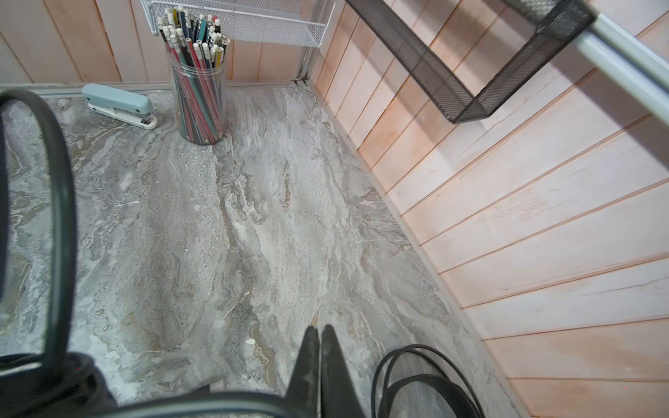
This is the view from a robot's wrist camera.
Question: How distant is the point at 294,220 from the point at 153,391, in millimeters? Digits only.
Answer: 289

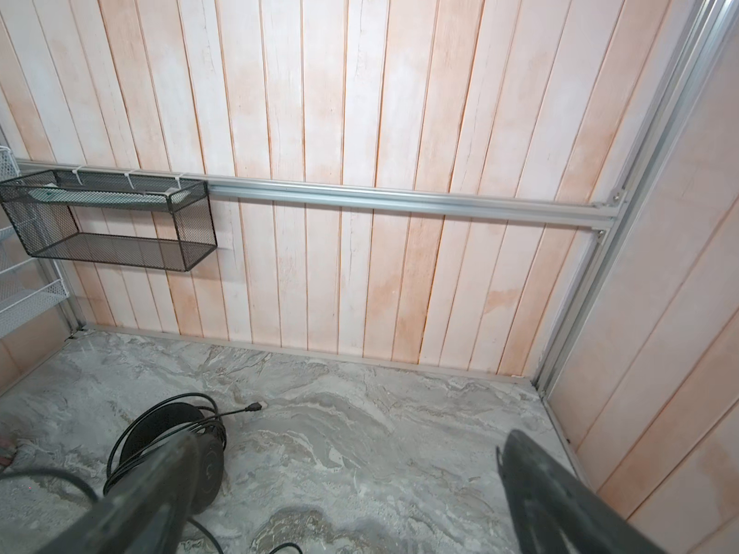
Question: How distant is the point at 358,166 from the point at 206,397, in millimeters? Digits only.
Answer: 507

